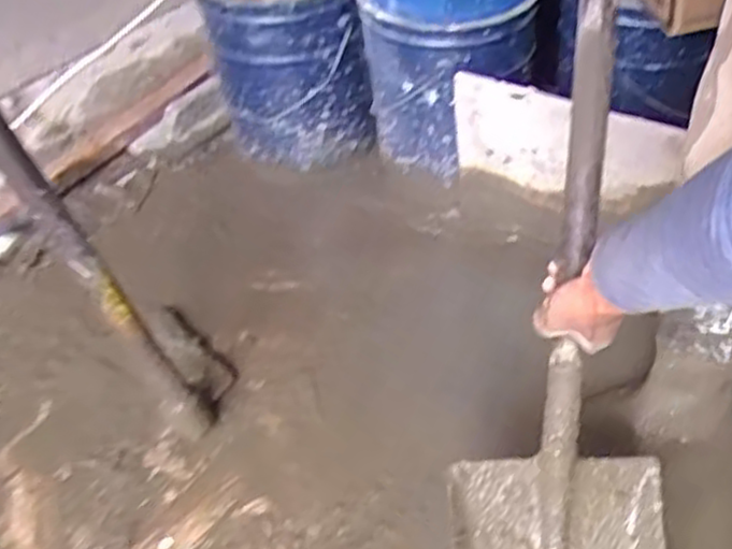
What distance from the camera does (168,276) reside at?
4.682 ft

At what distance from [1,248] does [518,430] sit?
1.003 m

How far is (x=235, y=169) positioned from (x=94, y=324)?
435 millimetres

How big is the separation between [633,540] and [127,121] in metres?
1.432

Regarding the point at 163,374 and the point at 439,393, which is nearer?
the point at 163,374

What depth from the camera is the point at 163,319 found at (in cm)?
134.7

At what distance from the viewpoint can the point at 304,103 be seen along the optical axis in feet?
4.871

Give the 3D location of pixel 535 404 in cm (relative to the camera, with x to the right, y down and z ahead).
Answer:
(26.2, 20.1, 118.0)

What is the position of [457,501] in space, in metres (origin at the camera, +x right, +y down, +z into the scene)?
(0.100, 0.249, 0.841)

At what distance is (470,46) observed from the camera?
124.0 cm

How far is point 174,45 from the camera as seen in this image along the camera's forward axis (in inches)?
83.45

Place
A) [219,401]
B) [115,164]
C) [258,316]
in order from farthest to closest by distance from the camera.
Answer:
1. [115,164]
2. [258,316]
3. [219,401]

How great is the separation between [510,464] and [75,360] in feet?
2.544

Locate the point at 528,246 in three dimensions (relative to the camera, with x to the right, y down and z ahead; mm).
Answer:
(293, -50, 1397)

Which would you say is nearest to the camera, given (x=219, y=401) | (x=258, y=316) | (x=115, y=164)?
(x=219, y=401)

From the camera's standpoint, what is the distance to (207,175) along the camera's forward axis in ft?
5.379

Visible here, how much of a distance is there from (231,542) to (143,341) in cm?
29.0

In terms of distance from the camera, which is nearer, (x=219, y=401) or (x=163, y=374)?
(x=163, y=374)

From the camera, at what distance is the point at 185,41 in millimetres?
2144

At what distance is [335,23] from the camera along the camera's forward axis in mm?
1388

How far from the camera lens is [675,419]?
0.997 m

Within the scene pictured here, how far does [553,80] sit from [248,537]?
3.101ft

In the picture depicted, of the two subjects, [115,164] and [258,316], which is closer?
[258,316]
